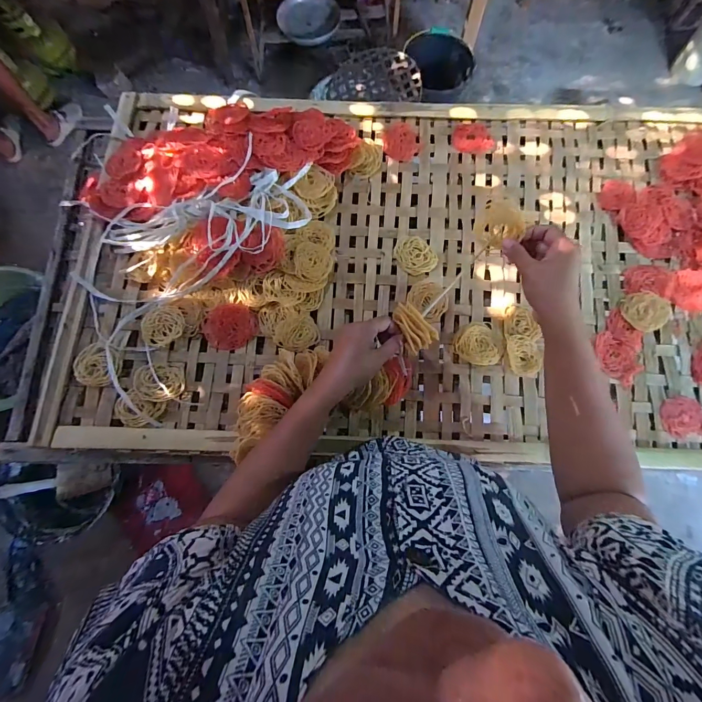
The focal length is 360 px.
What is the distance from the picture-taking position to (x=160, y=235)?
1.848ft

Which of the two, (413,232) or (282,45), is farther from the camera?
(282,45)

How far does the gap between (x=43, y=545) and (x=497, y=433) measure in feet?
5.37

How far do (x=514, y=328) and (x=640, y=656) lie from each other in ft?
1.43

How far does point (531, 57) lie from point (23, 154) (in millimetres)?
2825

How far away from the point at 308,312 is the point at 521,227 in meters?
0.32

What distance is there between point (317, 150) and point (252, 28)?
1746 mm

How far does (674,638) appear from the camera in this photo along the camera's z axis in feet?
0.63

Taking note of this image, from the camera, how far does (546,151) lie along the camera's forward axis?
0.64m

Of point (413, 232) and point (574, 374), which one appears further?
point (413, 232)

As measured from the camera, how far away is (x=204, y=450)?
50.4 centimetres

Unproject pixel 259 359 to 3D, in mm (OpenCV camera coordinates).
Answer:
(-140, 12, 555)

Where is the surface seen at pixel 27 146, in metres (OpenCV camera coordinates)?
(-1.765, -1.118, 1.972)

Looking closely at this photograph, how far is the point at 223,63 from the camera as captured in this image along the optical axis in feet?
6.40

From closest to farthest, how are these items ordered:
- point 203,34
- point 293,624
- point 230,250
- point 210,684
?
point 210,684 → point 293,624 → point 230,250 → point 203,34

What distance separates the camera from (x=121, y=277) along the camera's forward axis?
0.57m

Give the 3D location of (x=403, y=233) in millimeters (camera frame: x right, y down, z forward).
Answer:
(88, -197, 604)

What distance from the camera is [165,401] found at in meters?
0.52

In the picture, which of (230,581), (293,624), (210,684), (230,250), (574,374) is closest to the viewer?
(210,684)

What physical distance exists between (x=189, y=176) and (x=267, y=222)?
155 mm

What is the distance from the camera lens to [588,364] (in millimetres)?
403

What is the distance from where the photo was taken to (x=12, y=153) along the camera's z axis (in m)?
1.90

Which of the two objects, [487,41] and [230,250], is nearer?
[230,250]
